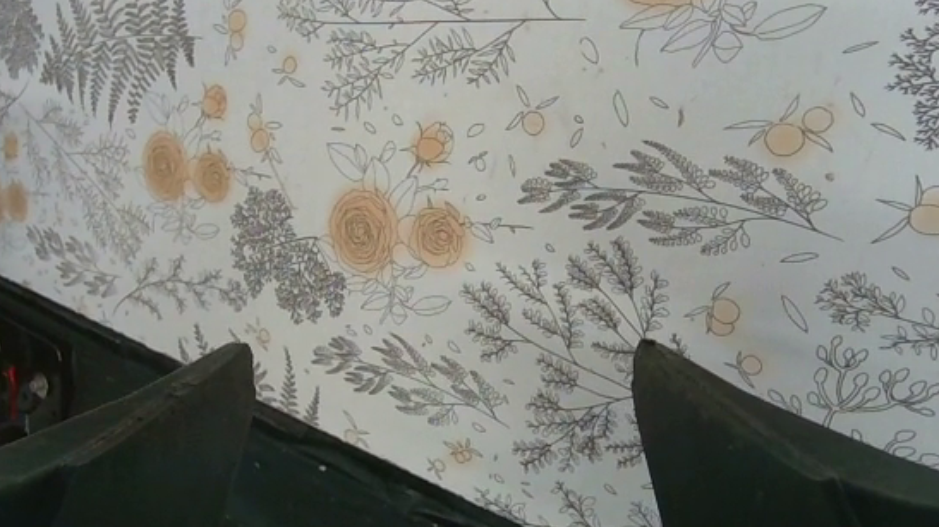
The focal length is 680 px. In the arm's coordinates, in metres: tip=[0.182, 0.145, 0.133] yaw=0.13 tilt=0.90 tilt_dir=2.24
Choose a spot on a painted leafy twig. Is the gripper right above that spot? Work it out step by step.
Painted leafy twig: pixel (716, 222)
Spot straight below the gripper: (621, 286)
Offset right in the image ≈ 0.033 m
Offset up in the image ≈ 0.025 m
Image right, in the arm's axes = (cos(yaw), sin(yaw)) = (cos(0.13), sin(0.13)) = (0.992, 0.130)
Image up, in the arm's axes = (-sin(yaw), cos(yaw)) = (-0.130, 0.992)
Move = offset right × image right + offset up × image up = 0.033 × (0.992, 0.130) + 0.025 × (-0.130, 0.992) = (0.029, 0.029) m
Goal = tip + move = (0.182, 0.145) + (0.029, 0.029) = (0.211, 0.174) m
Length of the move = √(0.029² + 0.029²) = 0.041 m
Lined up (within 0.02 m)? 0.041 ≥ 0.02, so no
